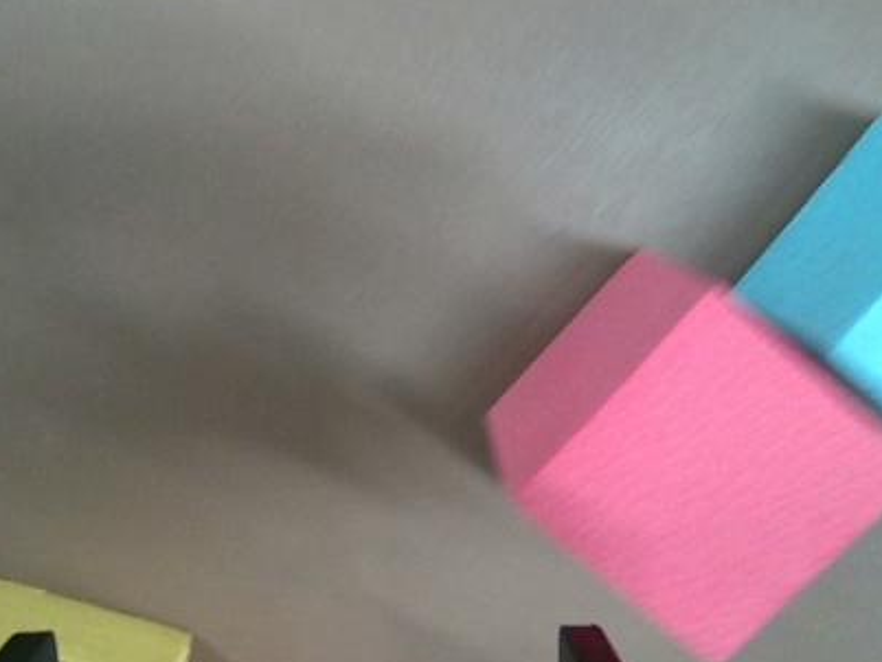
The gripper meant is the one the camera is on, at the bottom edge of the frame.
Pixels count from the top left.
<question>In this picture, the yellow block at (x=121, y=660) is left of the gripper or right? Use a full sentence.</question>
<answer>To line up with the yellow block at (x=121, y=660), the gripper must shift left.</answer>
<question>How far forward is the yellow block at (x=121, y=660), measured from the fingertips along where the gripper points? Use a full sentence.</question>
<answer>The gripper's remaining advance to be level with the yellow block at (x=121, y=660) is 6.6 cm.</answer>
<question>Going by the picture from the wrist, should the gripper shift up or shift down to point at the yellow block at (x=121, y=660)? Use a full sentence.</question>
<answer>For pointing at the yellow block at (x=121, y=660), the required shift in the wrist image is down.</answer>
